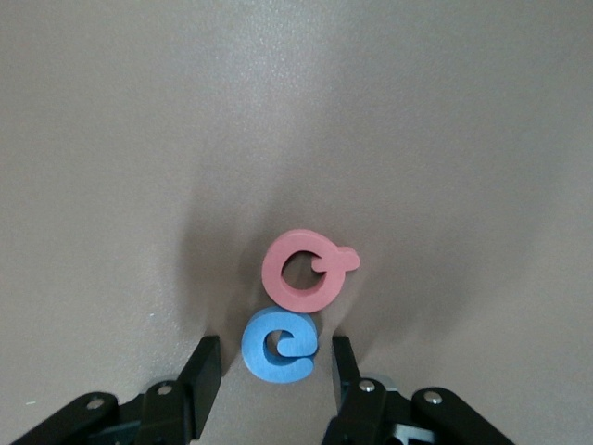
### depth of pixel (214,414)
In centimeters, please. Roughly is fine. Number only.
16

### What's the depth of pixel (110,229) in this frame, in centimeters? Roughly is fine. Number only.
15

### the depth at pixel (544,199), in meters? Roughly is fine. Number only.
0.14

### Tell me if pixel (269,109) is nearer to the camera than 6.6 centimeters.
no

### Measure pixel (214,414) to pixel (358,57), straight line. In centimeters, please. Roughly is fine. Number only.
16

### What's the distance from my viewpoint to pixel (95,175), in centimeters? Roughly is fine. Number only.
14

